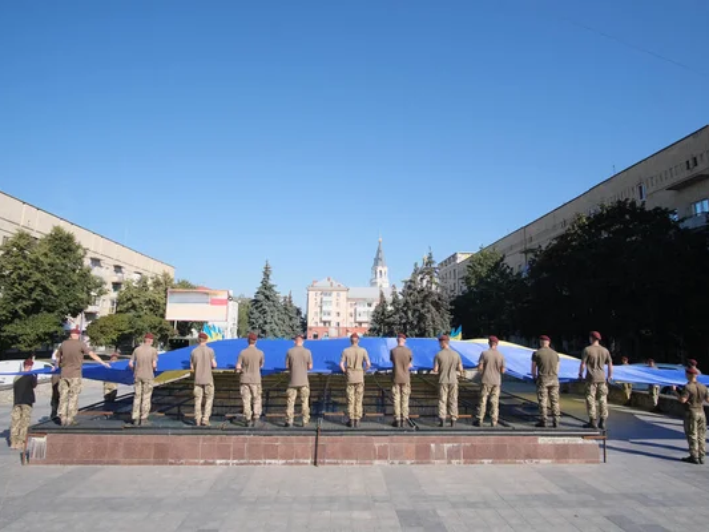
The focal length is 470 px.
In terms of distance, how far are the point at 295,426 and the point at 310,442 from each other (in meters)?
0.54

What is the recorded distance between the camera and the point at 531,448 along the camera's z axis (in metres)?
9.00

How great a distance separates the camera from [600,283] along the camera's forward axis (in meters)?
29.1

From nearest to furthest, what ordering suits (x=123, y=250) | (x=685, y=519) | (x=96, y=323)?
(x=685, y=519) < (x=96, y=323) < (x=123, y=250)

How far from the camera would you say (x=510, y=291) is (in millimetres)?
48667

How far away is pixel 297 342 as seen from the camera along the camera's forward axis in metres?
9.45

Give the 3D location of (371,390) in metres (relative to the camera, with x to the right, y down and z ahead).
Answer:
(0.53, 3.84, 14.64)

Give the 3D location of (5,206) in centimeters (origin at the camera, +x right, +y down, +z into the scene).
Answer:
(-3259, -553, 4321)

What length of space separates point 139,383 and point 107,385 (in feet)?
17.7

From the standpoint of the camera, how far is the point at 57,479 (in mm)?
7591

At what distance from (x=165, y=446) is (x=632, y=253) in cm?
2748

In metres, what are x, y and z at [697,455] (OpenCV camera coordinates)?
(6.40, 3.54, 9.04)

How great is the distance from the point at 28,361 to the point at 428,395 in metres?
9.77

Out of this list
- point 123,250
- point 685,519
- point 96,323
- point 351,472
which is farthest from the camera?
point 123,250

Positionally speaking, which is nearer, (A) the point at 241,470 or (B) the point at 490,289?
(A) the point at 241,470

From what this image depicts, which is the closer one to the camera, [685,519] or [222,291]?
[685,519]

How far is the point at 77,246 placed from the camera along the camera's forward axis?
4171 cm

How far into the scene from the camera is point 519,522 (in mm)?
6087

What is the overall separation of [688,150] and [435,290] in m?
20.8

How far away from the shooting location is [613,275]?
93.7 ft

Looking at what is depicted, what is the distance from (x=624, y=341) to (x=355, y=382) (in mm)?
30363

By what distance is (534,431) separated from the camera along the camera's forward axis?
9.02 m

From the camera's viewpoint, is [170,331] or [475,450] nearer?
[475,450]
